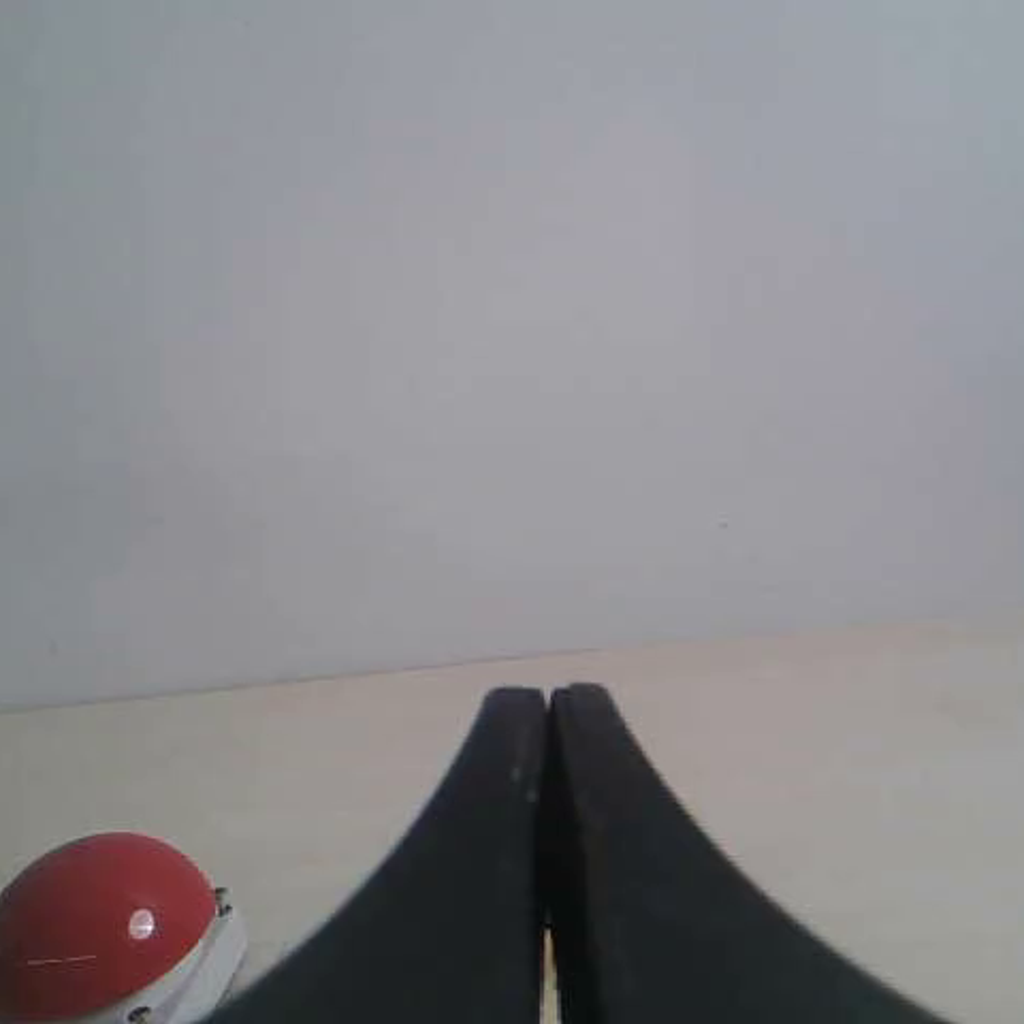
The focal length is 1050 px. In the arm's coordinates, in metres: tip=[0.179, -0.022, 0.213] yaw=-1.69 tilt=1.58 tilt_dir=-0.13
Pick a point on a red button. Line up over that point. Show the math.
Red button: pixel (86, 924)
Going straight down, the gripper lands: below the image
Offset right in the image ≈ -0.194 m
Offset up in the image ≈ 0.226 m
Image right, in the arm's axes = (cos(yaw), sin(yaw)) = (cos(-1.69), sin(-1.69)) = (-0.119, -0.993)
Image up, in the arm's axes = (-sin(yaw), cos(yaw)) = (0.993, -0.119)
Move = offset right * image right + offset up * image up = -0.194 * (-0.119, -0.993) + 0.226 * (0.993, -0.119) = (0.248, 0.166) m
Target = tip + move = (0.179, -0.022) + (0.248, 0.166) = (0.427, 0.144) m
Distance to move = sqrt(0.248^2 + 0.166^2) = 0.298 m
Lined up already (within 0.02 m)? 0.298 >= 0.02, so no
